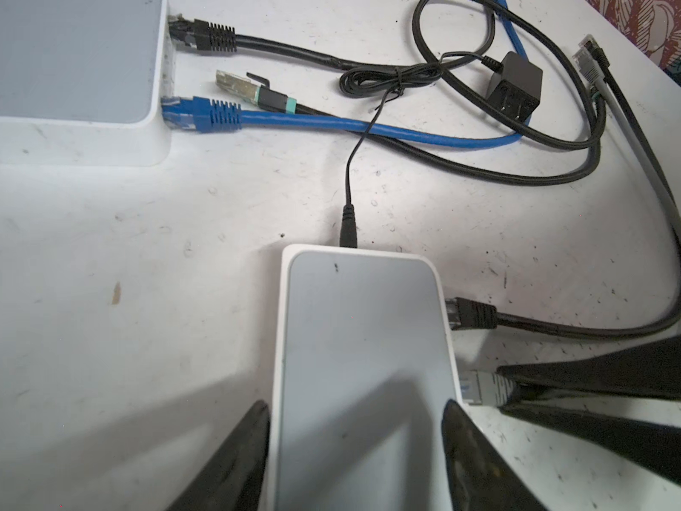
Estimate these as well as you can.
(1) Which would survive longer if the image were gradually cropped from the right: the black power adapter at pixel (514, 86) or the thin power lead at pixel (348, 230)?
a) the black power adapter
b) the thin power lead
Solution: b
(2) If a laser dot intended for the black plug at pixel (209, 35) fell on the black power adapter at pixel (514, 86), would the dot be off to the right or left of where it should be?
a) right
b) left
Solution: a
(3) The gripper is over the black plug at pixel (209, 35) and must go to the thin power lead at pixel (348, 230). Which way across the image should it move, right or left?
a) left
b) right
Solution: b
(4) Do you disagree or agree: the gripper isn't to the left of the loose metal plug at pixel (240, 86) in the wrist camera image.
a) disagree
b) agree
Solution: b
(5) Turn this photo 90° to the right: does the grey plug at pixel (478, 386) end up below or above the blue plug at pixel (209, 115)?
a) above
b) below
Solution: b
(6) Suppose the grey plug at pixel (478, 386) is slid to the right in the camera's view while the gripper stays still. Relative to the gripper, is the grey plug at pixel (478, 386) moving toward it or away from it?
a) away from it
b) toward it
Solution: a
